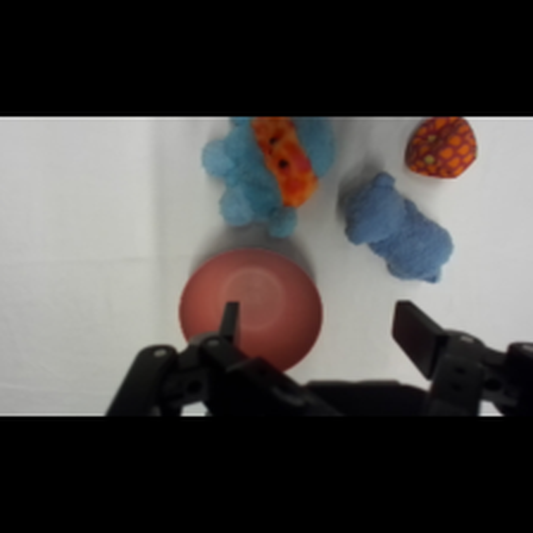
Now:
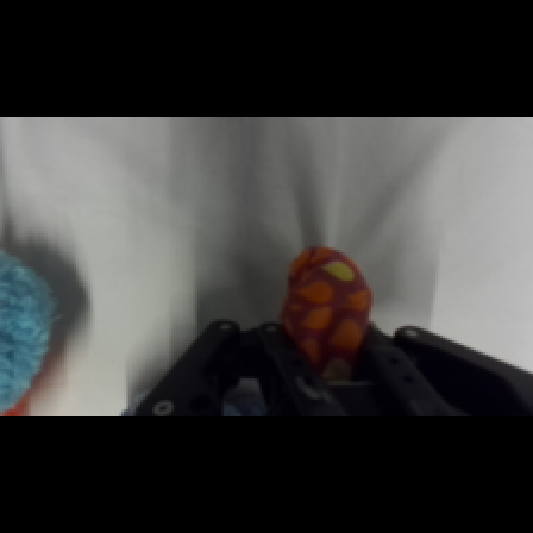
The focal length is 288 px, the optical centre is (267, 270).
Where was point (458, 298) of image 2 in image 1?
[494, 160]
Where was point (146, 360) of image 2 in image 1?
[347, 179]
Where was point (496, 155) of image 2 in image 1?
out of view
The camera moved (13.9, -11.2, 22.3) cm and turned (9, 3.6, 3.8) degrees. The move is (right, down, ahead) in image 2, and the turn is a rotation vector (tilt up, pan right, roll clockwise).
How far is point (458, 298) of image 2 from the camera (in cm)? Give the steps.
Same point in image 1: (494, 160)
Lens distortion: small
With the camera's turn undone = (494, 160) rotated by (-9, -3.6, -3.8) degrees = (451, 200)
Disparity in y = 200 - 298 = -98 px
Pixels from centre = 200 - 270 = -70 px
Depth = (focal length × move down - pixels from centre × move ahead) / disparity = (288 × (-11.2) - (-70) × 22.3) / (-98) = (-3225.6 - (-1561)) / (-98) = -1664.6 / (-98) = 17.0 cm
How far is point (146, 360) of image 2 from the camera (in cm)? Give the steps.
Same point in image 1: (347, 179)
Lens distortion: small
With the camera's turn undone = (347, 179) rotated by (-9, -3.6, -3.8) degrees = (321, 224)
Disparity in x = 321 - 146 = 175 px
Pixels from centre = 321 - 267 = 54 px
Depth = (focal length × move right - pixels from centre × move ahead) / disparity = (288 × 13.9 - 54 × 22.3) / 175 = (4003.2 - 1204.2) / 175 = 2799 / 175 = 16.0 cm
